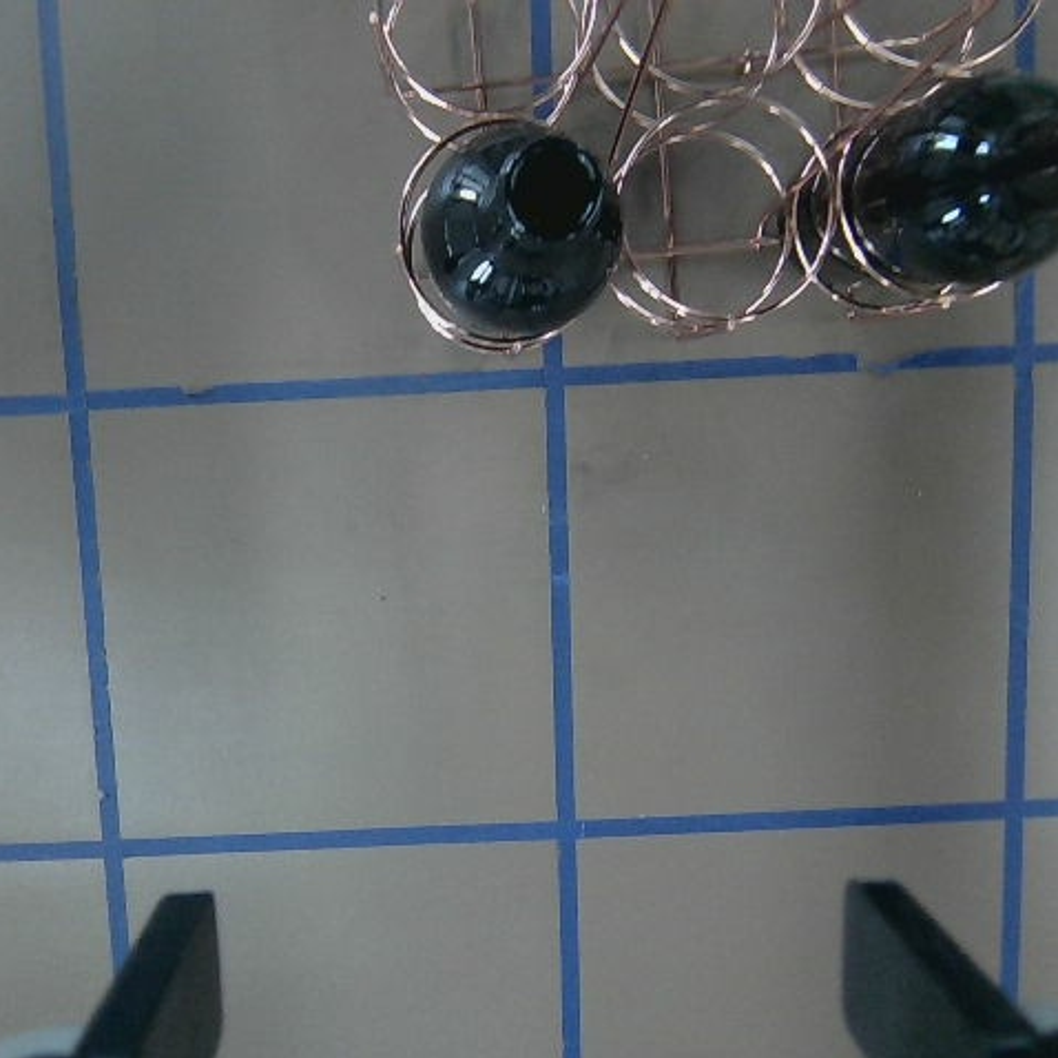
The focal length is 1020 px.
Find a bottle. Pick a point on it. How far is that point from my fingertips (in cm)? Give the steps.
Where the fingertips would meet: pixel (525, 909), depth ~ 16.0 cm
Bottle: pixel (519, 220), depth ~ 26.5 cm
Forward = object depth - fingertip depth = 26.5 - 16.0 = 10.5 cm
Right of the fingertips ~ 0.6 cm
Down from the fingertips ~ -13.9 cm
Distance = sqrt(forward**2 + right**2 + down**2) = sqrt(10.5**2 + 0.6**2 + (-13.9)**2) = 17.4 cm
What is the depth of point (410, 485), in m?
0.526
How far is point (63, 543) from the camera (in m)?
0.532
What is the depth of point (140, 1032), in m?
0.110
